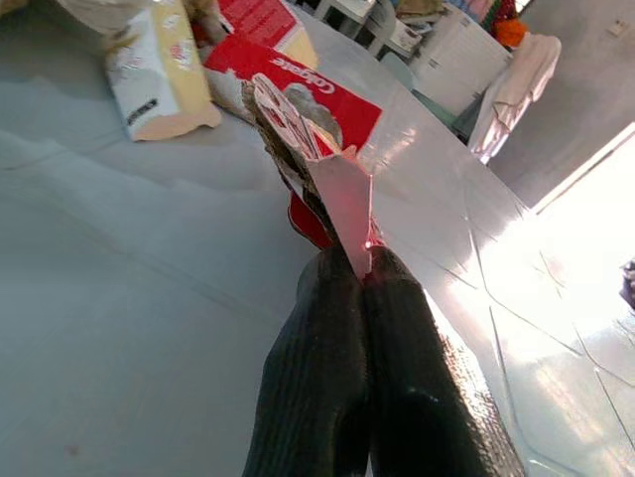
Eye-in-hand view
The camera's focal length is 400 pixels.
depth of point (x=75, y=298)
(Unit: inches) 4.4 inches.
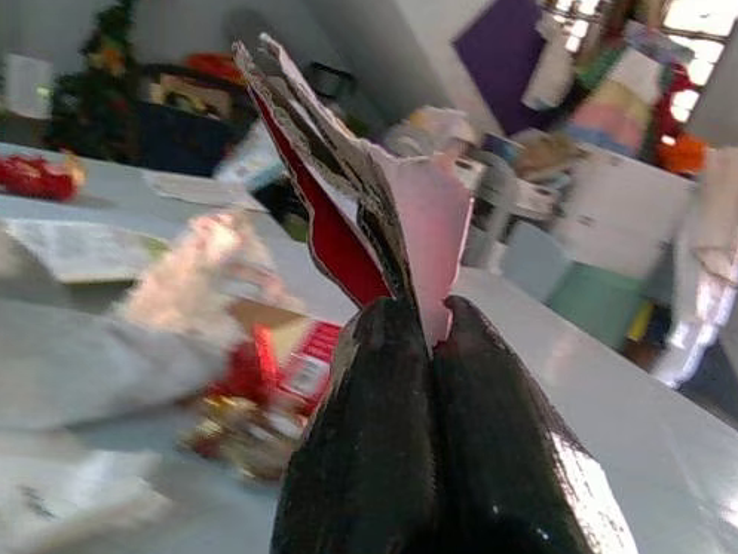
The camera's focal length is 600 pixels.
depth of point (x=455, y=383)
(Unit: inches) 2.7 inches.
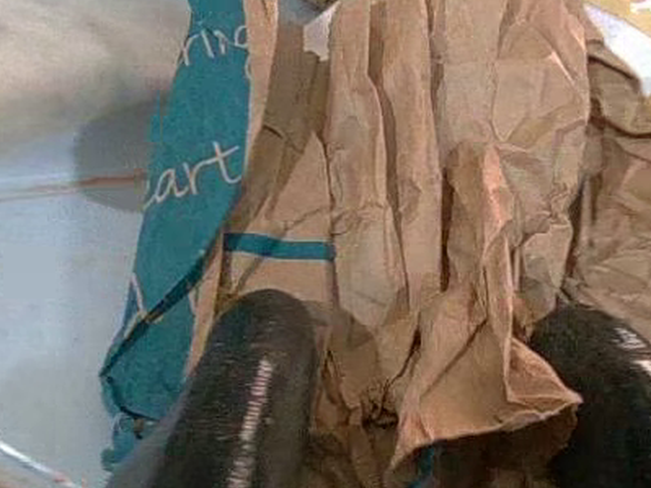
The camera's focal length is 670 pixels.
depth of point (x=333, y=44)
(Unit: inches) 4.9 inches.
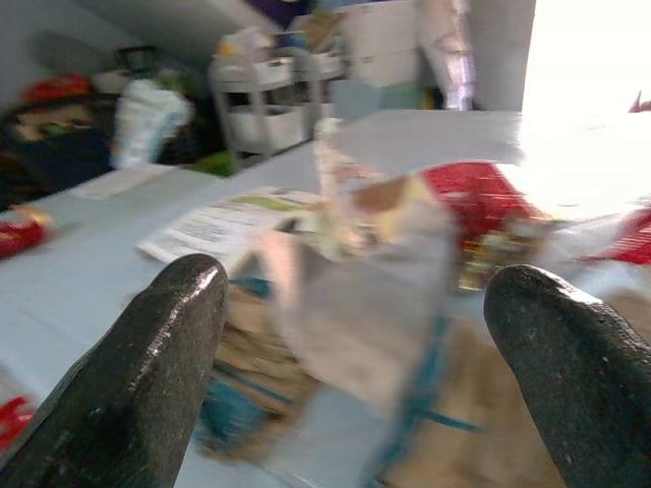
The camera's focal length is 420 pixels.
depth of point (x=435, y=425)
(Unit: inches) 6.5 inches.
